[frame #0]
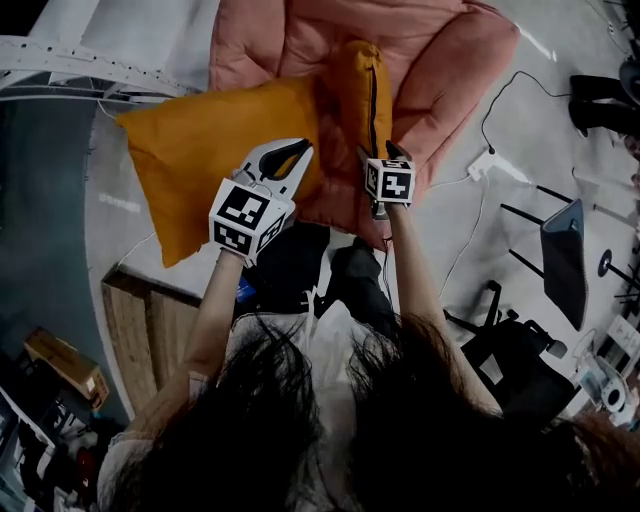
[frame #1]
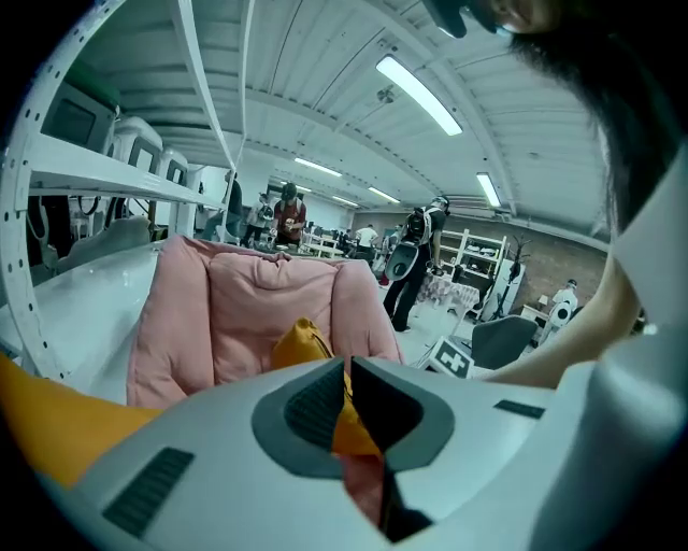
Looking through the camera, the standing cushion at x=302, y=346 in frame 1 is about 32 centimeters away.
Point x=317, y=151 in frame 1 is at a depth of 333 centimeters.
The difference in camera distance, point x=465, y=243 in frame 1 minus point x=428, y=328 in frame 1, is 143 centimeters.
